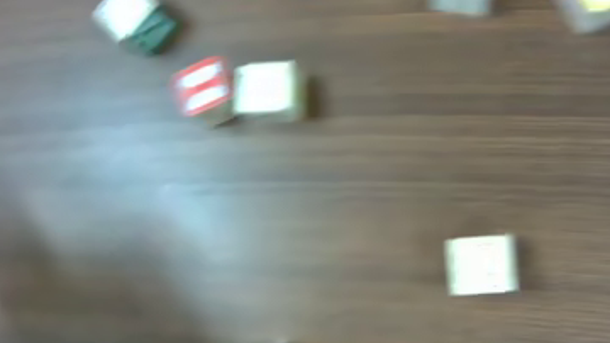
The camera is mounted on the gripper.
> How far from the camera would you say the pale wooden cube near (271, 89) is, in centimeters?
32.7
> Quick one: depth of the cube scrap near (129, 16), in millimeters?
353
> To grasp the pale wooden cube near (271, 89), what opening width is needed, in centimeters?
4.2
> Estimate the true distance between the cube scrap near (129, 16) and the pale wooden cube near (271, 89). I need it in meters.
0.112
